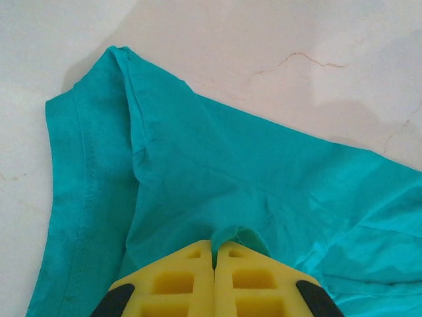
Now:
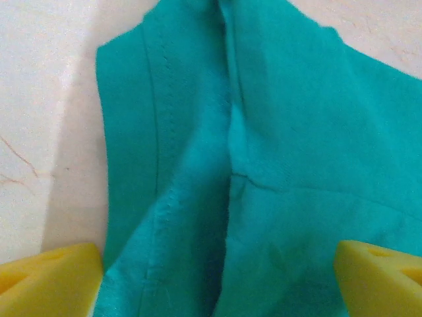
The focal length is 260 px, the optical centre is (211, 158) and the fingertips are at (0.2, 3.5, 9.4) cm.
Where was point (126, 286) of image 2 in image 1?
[64, 241]
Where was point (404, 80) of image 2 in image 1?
[233, 111]
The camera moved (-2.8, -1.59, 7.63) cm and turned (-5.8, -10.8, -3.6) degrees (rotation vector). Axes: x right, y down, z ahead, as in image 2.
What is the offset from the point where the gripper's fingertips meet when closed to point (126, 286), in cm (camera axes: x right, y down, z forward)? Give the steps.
Match in image 1: (64, 241)
Lens distortion: small
Without the rotation = (64, 241) rotated by (5.8, 10.8, 3.6) degrees = (122, 200)
Disparity in y = 200 - 286 = -86 px
Pixels from centre = 200 - 158 = 42 px
Depth = (focal length * move down - pixels from centre * move ahead) / disparity = (260 * (-1.59) - 42 * 7.63) / (-86) = (-413.4 - 320.46) / (-86) = -733.86 / (-86) = 8.5 cm
Right of the camera = (x - centre x) * depth / focal length = (126 - 211) * 8.5 / 260 = -2.8 cm
Down from the camera = (y - centre y) * depth / focal length = (286 - 158) * 8.5 / 260 = 4.2 cm
Offset = (right, down, depth) - fingertips = (-2.8, 4.2, 8.5) - (0.2, 3.5, 9.4) = (-3.0, 0.7, -0.9) cm
Would closing now pinch that exact spot? maybe
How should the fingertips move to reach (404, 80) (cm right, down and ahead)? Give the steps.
Match in image 1: (233, 111)
Lens distortion: small
Without the rotation = (233, 111) rotated by (5.8, 10.8, 3.6) degrees = (289, 84)
Disparity in x = 289 - 404 = -115 px
Pixels from centre = 289 - 211 = 78 px
Depth = (focal length * move right - pixels from centre * move ahead) / disparity = (260 * (-2.8) - 78 * 7.63) / (-115) = (-728 - 595.14) / (-115) = -1323.14 / (-115) = 11.5 cm
Right of the camera: about 8.7 cm
Down from the camera: about -3.5 cm
Offset = (right, down, depth) - fingertips = (8.7, -3.5, 11.5) - (0.2, 3.5, 9.4) = (8.5, -7.0, 2.1) cm
Would closing now pinch that exact spot? no
